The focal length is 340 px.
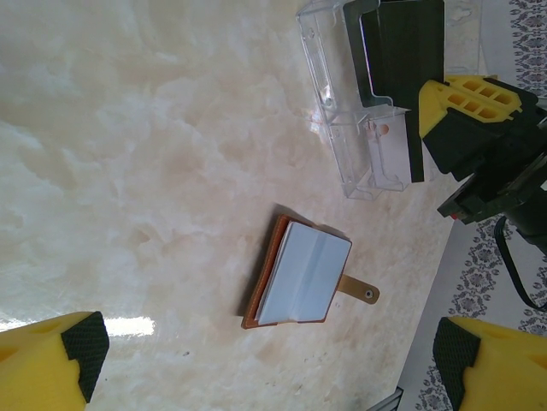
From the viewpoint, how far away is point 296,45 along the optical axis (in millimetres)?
265

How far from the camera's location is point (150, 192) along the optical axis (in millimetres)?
206

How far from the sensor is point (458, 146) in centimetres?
24.4

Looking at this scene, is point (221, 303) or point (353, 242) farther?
point (353, 242)

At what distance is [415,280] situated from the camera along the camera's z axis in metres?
0.66

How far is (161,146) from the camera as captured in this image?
20.4 cm

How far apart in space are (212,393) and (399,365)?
0.57 meters

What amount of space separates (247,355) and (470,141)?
0.859 feet

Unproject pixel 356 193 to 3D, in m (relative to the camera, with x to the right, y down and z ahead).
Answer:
(0.104, -0.018, 0.395)

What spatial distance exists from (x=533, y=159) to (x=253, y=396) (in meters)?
0.32

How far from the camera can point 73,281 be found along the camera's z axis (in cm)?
18.6

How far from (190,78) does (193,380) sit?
232mm

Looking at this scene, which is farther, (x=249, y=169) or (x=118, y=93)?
(x=249, y=169)

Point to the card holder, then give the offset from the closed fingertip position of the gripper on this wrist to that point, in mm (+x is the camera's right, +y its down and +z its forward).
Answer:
(303, 274), offset (35, 32, 242)

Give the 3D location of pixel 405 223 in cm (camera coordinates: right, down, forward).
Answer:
(22.2, 2.5, 54.0)

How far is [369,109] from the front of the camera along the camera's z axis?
0.30 m

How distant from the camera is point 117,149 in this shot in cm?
18.6

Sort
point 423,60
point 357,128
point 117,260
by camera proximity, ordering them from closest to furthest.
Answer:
point 117,260 < point 423,60 < point 357,128
